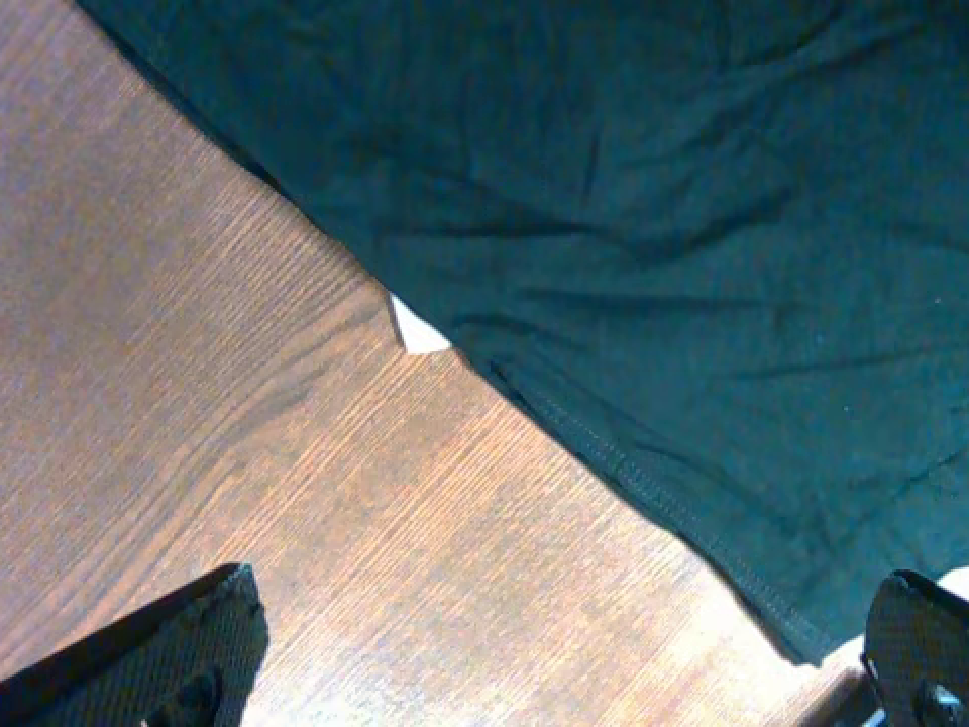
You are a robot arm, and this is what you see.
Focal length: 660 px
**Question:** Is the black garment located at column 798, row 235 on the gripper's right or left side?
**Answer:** Right.

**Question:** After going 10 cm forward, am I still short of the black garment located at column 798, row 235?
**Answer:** Yep.

